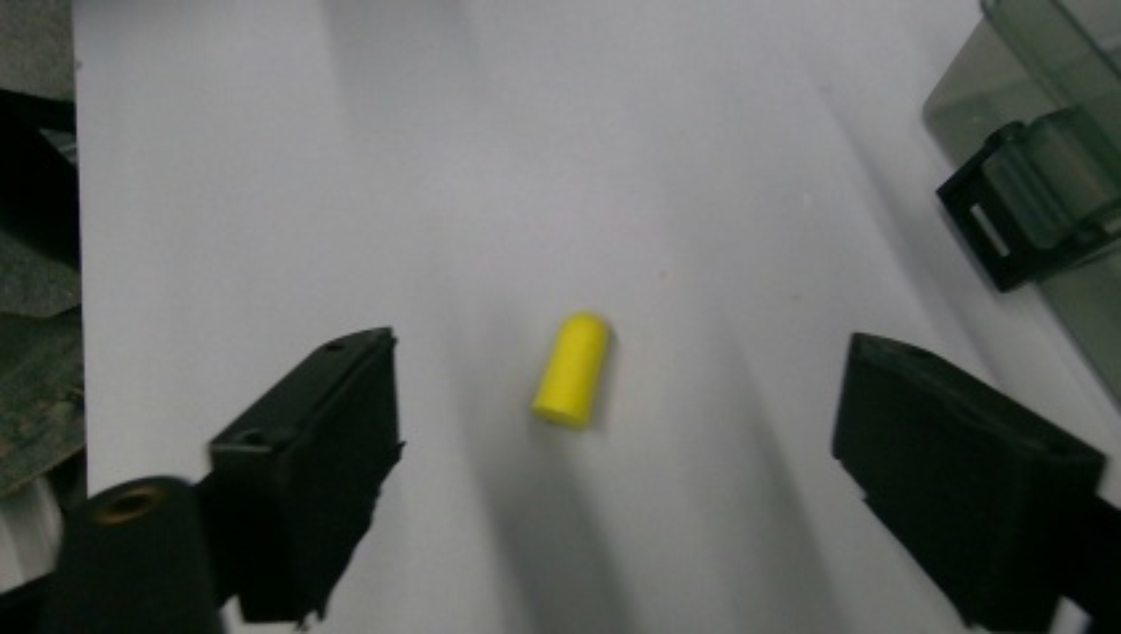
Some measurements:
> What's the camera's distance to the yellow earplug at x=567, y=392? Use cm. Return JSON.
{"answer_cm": 12.0}
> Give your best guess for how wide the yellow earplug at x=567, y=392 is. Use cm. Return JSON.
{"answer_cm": 1.1}
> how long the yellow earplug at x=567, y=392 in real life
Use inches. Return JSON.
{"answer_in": 1.0}
